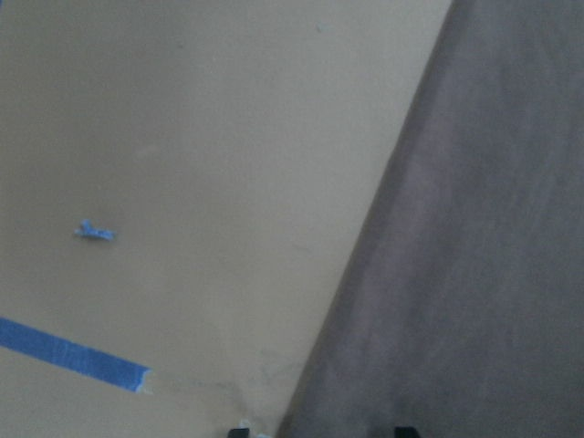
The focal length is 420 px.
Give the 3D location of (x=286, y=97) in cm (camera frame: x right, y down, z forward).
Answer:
(-0.2, -4.4, 14.9)

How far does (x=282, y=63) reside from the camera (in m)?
0.148

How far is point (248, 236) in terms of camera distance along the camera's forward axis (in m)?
0.151

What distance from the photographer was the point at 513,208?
0.504 feet

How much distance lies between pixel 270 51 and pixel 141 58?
4.5cm

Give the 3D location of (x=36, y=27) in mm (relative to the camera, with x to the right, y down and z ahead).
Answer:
(-88, -67, 145)

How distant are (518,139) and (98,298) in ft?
0.528

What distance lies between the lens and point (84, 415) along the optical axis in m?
0.153

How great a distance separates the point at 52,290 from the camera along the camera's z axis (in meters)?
0.150

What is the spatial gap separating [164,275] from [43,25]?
0.314ft

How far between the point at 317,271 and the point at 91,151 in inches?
3.53

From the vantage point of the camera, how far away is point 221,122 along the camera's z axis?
5.86 inches

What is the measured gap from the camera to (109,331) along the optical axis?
0.152m

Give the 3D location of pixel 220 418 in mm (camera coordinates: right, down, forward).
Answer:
(-26, 72, 155)

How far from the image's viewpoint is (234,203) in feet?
0.494

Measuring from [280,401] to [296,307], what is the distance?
0.115 ft

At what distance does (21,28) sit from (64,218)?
0.067m

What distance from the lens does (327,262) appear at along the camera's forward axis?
0.153 metres
